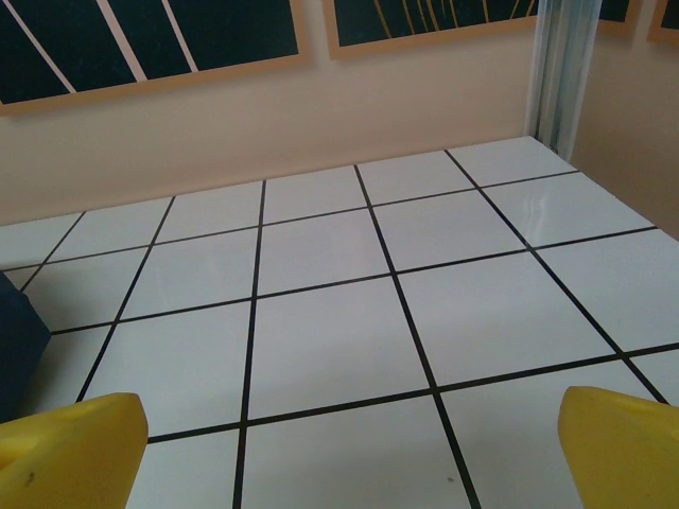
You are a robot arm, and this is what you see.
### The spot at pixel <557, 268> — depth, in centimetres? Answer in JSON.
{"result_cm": 27.9}

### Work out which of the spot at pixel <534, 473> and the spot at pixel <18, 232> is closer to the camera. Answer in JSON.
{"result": "spot at pixel <534, 473>"}

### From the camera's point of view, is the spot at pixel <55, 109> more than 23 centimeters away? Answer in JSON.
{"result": true}

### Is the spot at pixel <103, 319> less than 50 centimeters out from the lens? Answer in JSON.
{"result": true}

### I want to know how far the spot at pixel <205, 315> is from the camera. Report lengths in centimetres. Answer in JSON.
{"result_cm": 28.8}

